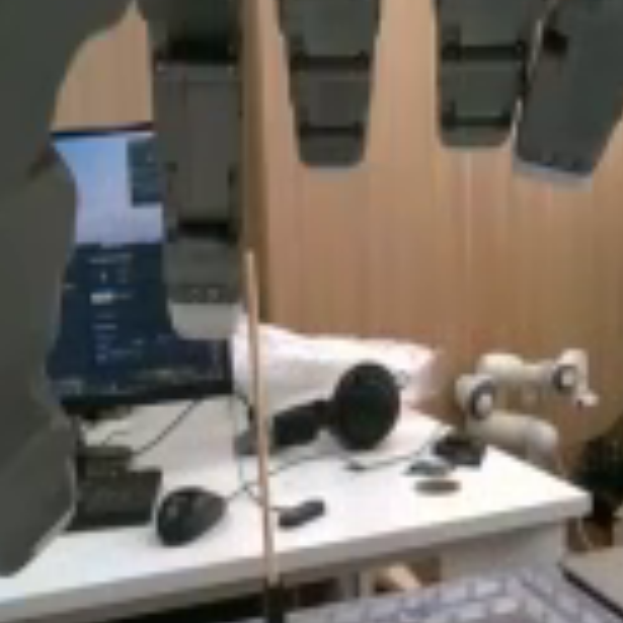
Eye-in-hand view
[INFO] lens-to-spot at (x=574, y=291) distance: 305.5 centimeters
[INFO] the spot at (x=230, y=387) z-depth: 105.3 centimeters
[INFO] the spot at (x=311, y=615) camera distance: 44.5 centimeters
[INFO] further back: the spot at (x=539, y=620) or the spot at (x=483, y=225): the spot at (x=483, y=225)
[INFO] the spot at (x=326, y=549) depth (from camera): 74.5 centimeters
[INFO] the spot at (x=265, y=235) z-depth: 262.1 centimeters
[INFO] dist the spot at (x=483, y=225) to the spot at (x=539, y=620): 257.1 centimeters
